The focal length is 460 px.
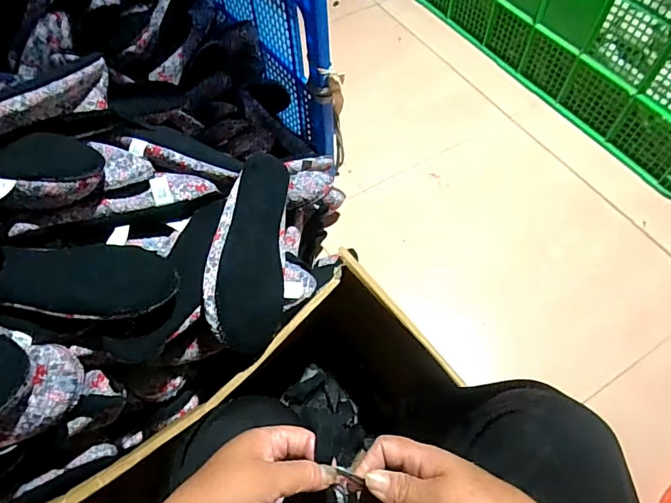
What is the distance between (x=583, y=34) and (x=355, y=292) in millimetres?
872

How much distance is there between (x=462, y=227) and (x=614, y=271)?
0.319m

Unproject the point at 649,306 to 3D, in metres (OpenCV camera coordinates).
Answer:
(0.619, 0.109, 0.912)

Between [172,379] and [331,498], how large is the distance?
1.105 ft

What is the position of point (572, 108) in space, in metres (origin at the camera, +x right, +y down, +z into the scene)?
(0.622, -0.376, 1.213)

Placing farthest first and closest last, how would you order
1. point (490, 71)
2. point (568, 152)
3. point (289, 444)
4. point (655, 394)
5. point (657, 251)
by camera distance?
point (490, 71) > point (568, 152) > point (657, 251) > point (655, 394) > point (289, 444)

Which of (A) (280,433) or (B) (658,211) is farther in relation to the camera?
(B) (658,211)

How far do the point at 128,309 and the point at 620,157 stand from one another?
46.03 inches

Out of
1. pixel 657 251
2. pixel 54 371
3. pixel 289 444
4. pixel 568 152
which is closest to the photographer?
pixel 289 444

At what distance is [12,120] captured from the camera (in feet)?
1.742

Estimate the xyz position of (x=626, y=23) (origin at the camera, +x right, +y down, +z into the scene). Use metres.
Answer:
(0.645, -0.507, 1.027)

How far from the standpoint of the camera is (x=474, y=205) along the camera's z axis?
3.404 feet

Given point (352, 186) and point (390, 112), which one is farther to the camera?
point (390, 112)

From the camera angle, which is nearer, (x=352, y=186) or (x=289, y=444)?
(x=289, y=444)

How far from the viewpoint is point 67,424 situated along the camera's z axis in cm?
47.9

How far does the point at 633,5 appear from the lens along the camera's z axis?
1.003 m

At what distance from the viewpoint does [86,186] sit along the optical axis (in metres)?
0.532

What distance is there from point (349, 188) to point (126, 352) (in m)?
0.684

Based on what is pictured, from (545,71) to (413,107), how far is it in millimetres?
360

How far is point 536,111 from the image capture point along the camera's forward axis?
121.9 cm

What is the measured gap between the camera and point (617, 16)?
103.2 centimetres

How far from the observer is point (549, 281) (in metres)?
0.942

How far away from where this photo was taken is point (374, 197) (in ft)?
3.487
